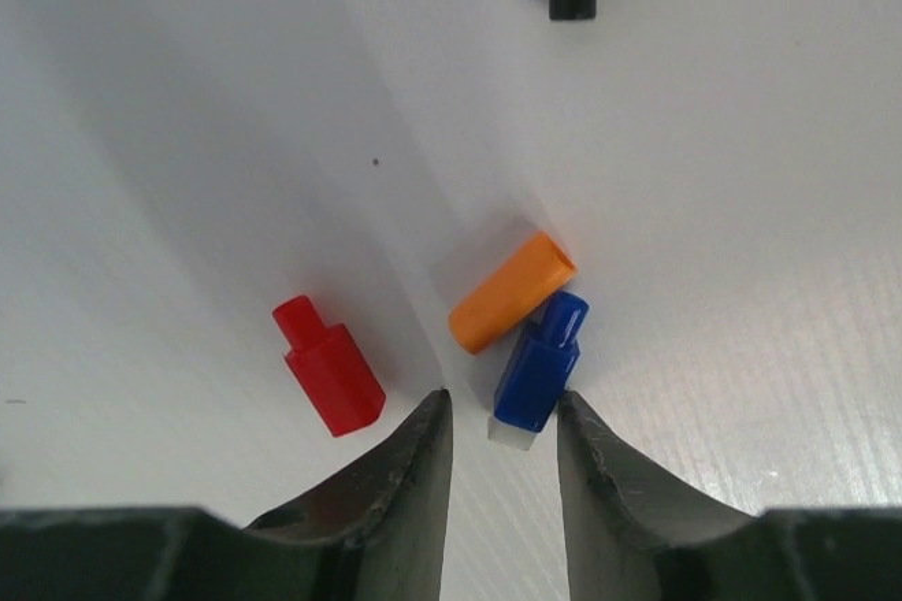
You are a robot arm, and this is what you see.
Which side edge of the image is the red plastic cap near (325, 359) not nearer to than the blue plastic cap near (545, 352), left or right?
a) left
b) right
Answer: b)
In image pixel coordinates, with x growing rightward, does the red plastic cap near (325, 359) have a smaller x value than the blue plastic cap near (545, 352)?
a) yes
b) no
Answer: a)
